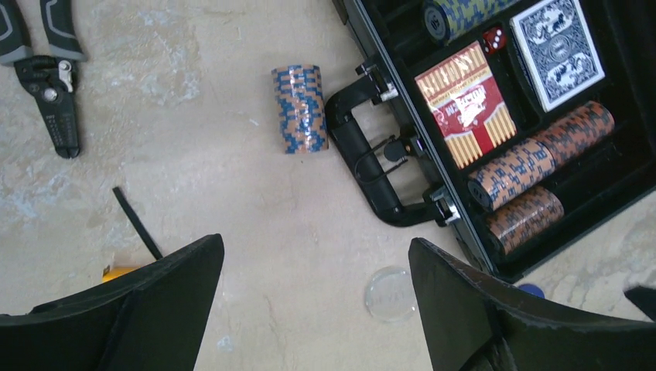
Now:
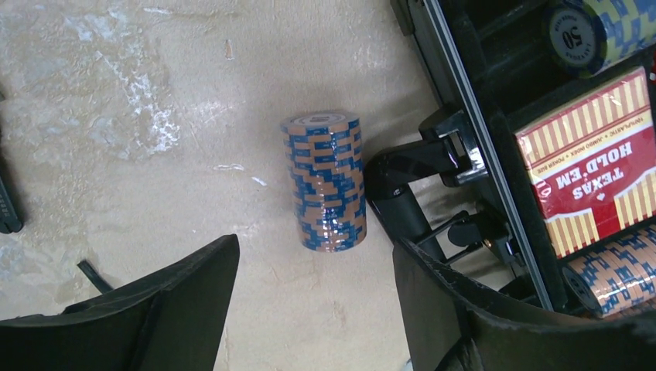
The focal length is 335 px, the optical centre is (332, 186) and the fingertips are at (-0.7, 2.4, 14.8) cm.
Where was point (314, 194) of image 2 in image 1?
[293, 110]
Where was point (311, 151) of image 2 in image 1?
[291, 80]
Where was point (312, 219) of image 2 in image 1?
[292, 128]
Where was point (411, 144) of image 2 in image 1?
[352, 83]
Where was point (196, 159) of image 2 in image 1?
[211, 106]
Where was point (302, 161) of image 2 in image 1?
[285, 88]
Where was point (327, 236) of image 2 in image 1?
[302, 141]
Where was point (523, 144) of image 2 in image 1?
[420, 84]
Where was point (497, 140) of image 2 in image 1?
[403, 77]
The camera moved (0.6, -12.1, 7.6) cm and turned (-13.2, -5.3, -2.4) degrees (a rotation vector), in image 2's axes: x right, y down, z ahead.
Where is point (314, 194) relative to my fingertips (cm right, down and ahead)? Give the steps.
Match in image 1: (293, 110)
Lens distortion: small
Corrected for the turn = (293, 110) rotated by (13.2, 5.3, 2.4) degrees = (327, 22)
Disparity in y = 22 - 194 = -172 px
Pixels from centre = 22 - 186 = -164 px
Depth = (focal length × move down - pixels from centre × move ahead) / disparity = (335 × (-12.1) - (-164) × 7.6) / (-172) = (-4053.5 - (-1246.4)) / (-172) = -2807.1 / (-172) = 16.3 cm
Right of the camera = (x - centre x) × depth / focal length = (314 - 332) × 16.3 / 335 = -0.9 cm
Down from the camera = (y - centre y) × depth / focal length = (194 - 186) × 16.3 / 335 = 0.4 cm
Offset = (right, down, depth) - fingertips = (-0.9, 0.4, 16.3) - (-0.7, 2.4, 14.8) = (-0.2, -2.0, 1.5) cm
Would closing now pinch that exact spot? no
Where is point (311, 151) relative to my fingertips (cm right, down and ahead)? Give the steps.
Match in image 1: (291, 80)
Lens distortion: small
Corrected for the turn = (291, 80) rotated by (13.2, 5.3, 2.4) degrees = (326, -13)
Disparity in y = -13 - 151 = -164 px
Pixels from centre = -13 - 186 = -199 px
Depth = (focal length × move down - pixels from centre × move ahead) / disparity = (335 × (-12.1) - (-199) × 7.6) / (-164) = (-4053.5 - (-1512.4)) / (-164) = -2541.1 / (-164) = 15.5 cm
Right of the camera = (x - centre x) × depth / focal length = (311 - 332) × 15.5 / 335 = -1.0 cm
Down from the camera = (y - centre y) × depth / focal length = (151 - 186) × 15.5 / 335 = -1.6 cm
Offset = (right, down, depth) - fingertips = (-1.0, -1.6, 15.5) - (-0.7, 2.4, 14.8) = (-0.3, -4.0, 0.7) cm
Would closing now pinch that exact spot? no
